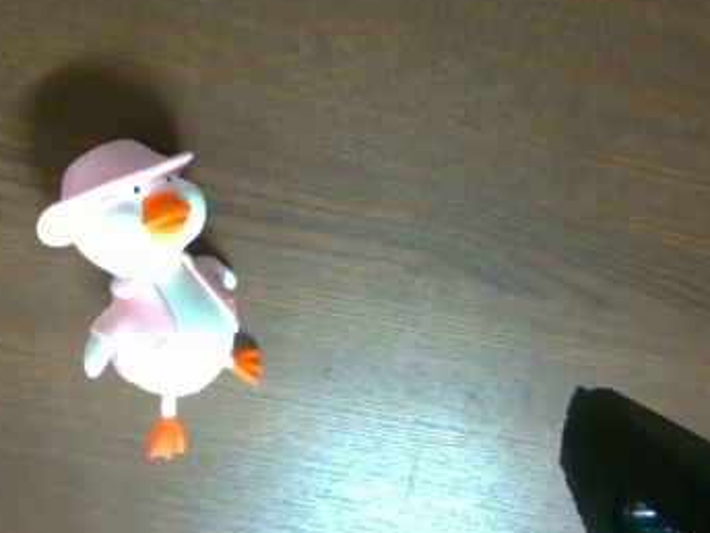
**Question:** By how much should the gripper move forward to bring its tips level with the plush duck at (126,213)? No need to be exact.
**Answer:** around 15 cm

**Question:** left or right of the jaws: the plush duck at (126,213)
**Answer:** left

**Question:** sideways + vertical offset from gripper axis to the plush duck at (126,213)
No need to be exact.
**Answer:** left 5 cm and down 5 cm

